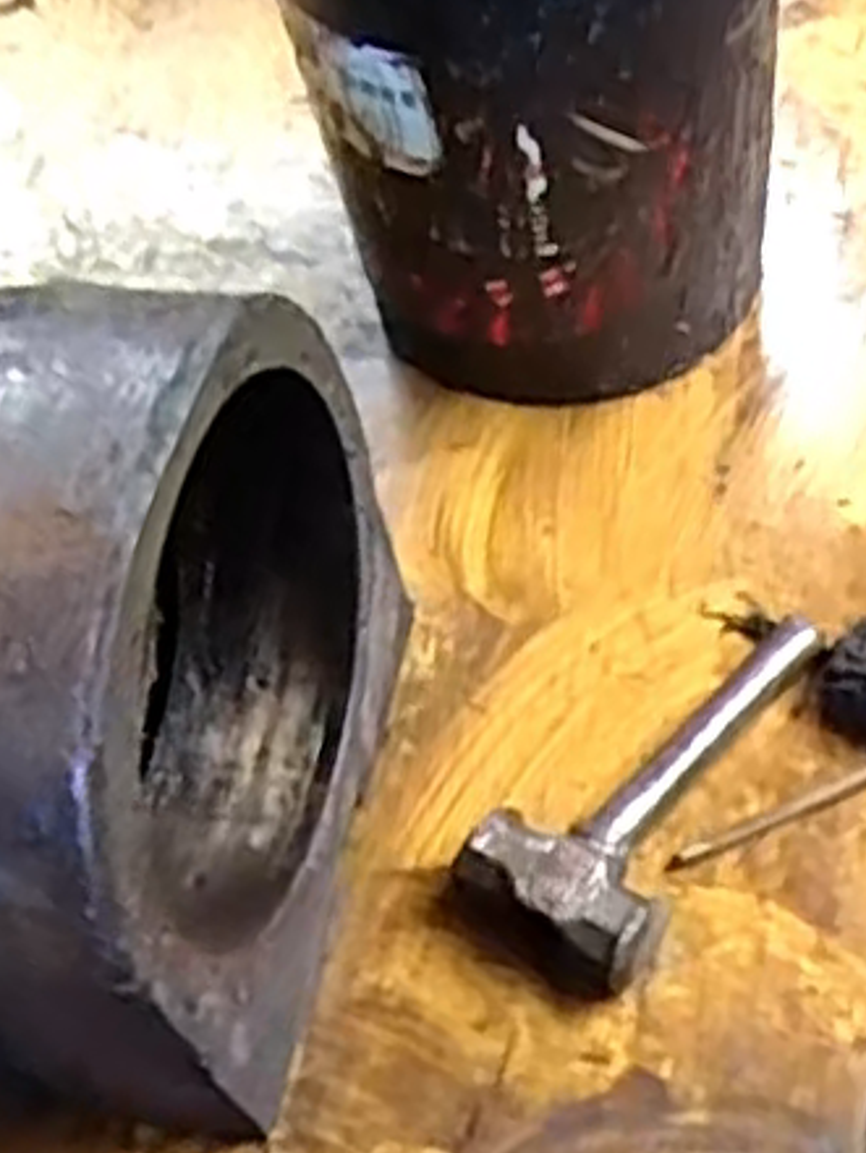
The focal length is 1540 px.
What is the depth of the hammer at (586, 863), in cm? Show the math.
Edges: (788, 618), (578, 993)
Actual span across the line of sight ≈ 21.5 cm
Apparent span = √((788 − 578)² + (993 − 618)²) = 430 px
Depth = focal length × actual span / apparent span = 1540 × 21.5 / 430 = 77.0 cm
